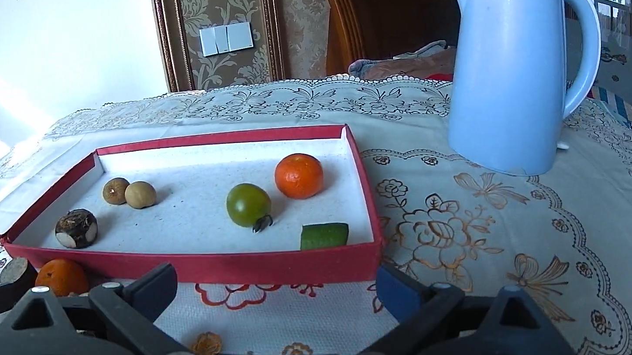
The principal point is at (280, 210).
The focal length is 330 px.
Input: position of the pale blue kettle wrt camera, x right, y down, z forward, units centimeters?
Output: (23.7, -8.7, 25.9)
